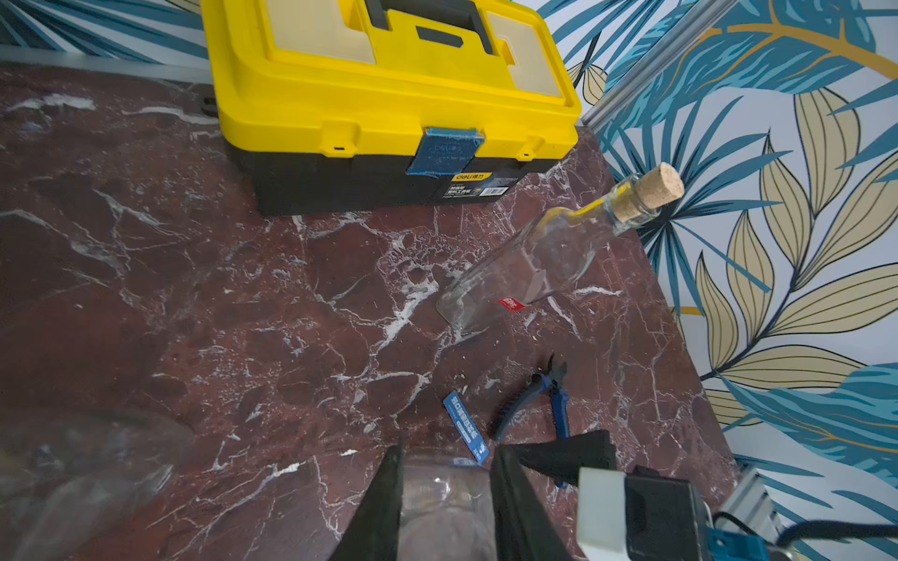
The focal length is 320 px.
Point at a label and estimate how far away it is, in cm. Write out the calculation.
Position in the image: (463, 421)
Opposite edges: (448, 396), (484, 459)
Size in pixels = √((484 - 448)² + (459 - 396)²) = 73 px
True size ≈ 8.0 cm
Depth = focal length · true size / size in pixels = 320 · 8.0 / 73 = 35.1 cm
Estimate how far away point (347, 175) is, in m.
0.30
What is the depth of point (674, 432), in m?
0.53
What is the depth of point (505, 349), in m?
0.43
